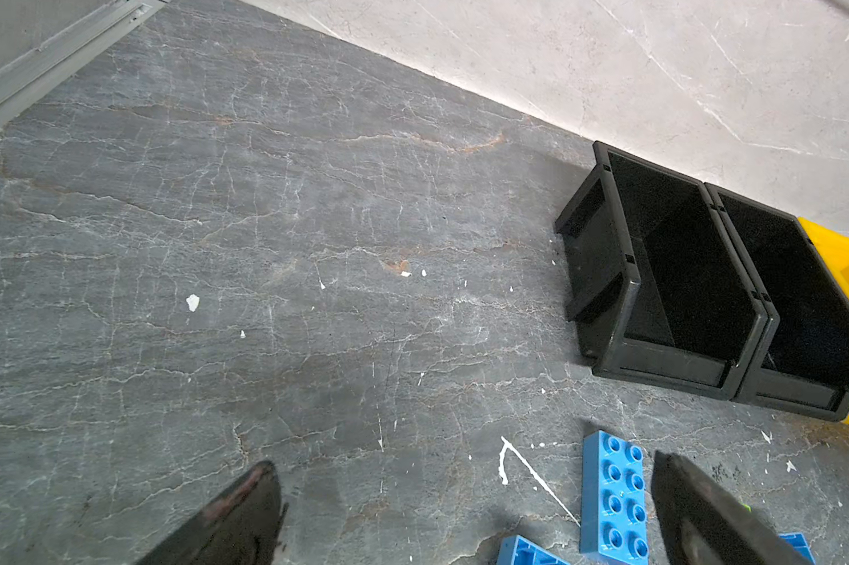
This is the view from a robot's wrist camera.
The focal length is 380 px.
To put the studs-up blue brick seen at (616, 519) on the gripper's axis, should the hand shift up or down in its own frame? It's down.
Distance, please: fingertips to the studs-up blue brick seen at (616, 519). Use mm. 178 mm, roughly.
